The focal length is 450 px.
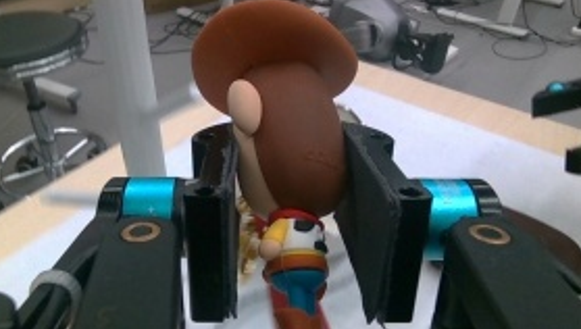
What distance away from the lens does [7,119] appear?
5.211 feet

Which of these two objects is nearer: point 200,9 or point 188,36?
point 188,36

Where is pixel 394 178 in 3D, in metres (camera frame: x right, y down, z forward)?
(0.020, 0.003, 0.089)

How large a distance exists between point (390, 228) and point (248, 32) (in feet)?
0.22

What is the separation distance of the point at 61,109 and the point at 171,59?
1.978 feet

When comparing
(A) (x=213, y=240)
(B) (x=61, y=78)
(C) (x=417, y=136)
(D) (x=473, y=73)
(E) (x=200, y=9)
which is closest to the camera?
(A) (x=213, y=240)

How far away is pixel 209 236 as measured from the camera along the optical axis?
0.276ft

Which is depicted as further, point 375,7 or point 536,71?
point 536,71

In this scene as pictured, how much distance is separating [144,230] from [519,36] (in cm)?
298.6

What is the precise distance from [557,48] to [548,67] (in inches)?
11.28

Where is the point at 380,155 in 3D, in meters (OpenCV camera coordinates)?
(0.019, -0.002, 0.100)

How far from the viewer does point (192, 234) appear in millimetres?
84

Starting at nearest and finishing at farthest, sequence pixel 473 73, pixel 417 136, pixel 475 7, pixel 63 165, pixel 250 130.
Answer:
pixel 250 130 < pixel 417 136 < pixel 63 165 < pixel 473 73 < pixel 475 7

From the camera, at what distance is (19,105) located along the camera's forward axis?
1670mm

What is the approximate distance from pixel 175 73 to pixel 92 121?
490 millimetres

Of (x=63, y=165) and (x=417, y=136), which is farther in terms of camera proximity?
(x=63, y=165)

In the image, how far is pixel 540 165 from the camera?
527 millimetres

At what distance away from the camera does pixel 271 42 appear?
0.12m

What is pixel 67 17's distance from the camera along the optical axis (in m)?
1.09

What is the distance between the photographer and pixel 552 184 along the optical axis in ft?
1.64

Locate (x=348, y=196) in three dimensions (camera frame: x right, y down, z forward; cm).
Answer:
(1.4, 0.8, 11.2)

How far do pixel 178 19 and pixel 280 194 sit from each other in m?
2.57

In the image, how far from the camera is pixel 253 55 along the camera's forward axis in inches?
5.01
